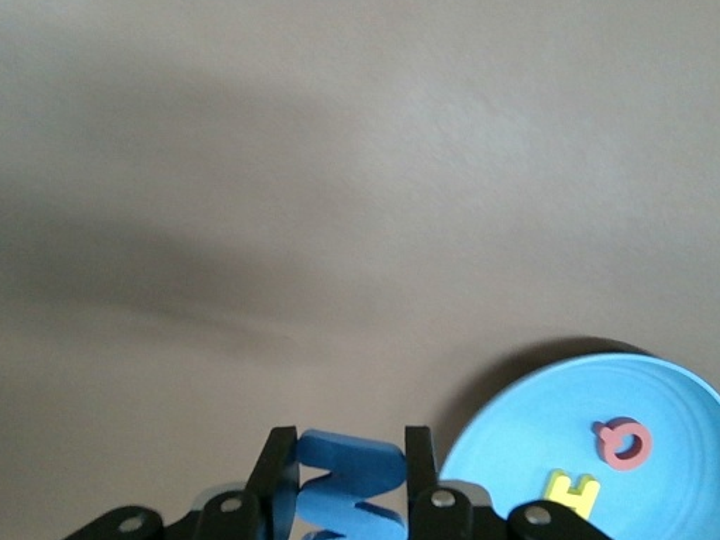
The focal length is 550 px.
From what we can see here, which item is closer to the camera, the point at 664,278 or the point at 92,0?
the point at 92,0

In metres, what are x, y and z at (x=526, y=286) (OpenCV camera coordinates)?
(0.095, 0.010, 0.309)

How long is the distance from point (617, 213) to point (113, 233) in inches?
10.78

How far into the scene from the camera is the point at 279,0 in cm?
26.2

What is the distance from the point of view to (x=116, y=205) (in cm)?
28.1

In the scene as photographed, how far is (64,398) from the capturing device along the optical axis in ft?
1.002

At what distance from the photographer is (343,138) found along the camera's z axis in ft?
0.921

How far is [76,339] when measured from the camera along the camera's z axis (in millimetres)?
297

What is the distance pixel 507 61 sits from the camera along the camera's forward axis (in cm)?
27.6

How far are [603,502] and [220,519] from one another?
0.313 meters

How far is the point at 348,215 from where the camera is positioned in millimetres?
291

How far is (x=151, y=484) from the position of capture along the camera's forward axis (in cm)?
32.3

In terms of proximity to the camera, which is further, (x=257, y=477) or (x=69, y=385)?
(x=69, y=385)

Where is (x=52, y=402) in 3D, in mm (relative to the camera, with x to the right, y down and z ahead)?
(-167, 72, 306)

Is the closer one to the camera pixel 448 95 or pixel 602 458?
pixel 448 95

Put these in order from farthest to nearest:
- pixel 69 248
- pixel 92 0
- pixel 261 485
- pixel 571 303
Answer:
pixel 571 303 → pixel 69 248 → pixel 92 0 → pixel 261 485

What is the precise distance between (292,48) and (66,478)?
0.268 metres

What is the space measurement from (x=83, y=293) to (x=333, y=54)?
17.9 cm

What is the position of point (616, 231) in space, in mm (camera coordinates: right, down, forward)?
(147, -22, 305)

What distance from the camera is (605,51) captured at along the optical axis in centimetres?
27.8

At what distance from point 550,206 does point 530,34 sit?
0.092 meters

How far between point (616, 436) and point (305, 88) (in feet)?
0.889

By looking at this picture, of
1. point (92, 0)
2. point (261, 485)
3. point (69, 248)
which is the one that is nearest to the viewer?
point (261, 485)
